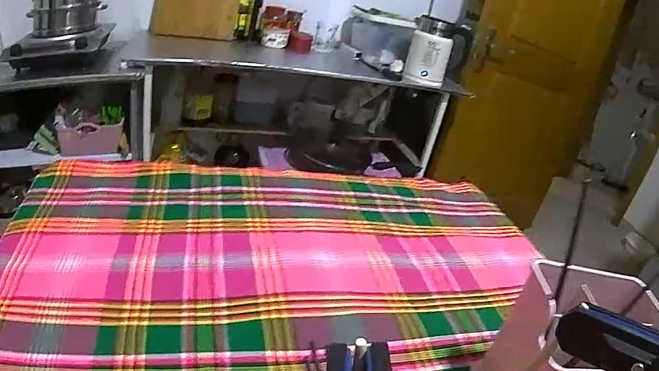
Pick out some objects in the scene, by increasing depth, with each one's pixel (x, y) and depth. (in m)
portable gas stove: [31, 52]; 0.803 m
pink plastic basket: [86, 139]; 0.994 m
white electric kettle: [439, 49]; 1.246 m
clear plastic container: [371, 35]; 1.387 m

